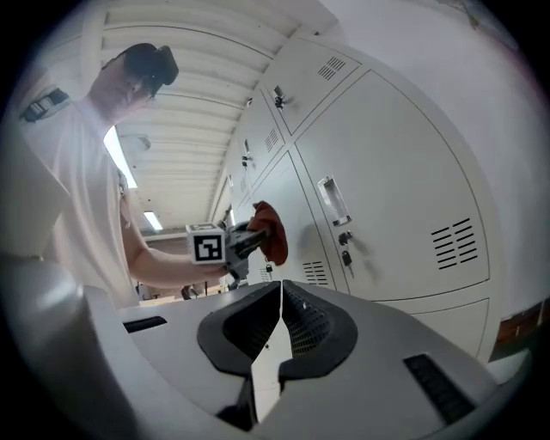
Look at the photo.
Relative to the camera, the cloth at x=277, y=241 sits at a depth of 31.7 centimeters.
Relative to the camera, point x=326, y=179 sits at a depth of 30.3 centimeters.
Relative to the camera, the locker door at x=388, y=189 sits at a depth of 19.5 centimeters.
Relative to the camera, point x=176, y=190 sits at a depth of 237.5 centimeters.
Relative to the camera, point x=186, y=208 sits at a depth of 312.7 centimeters.
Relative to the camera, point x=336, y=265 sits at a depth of 28.9 centimeters.
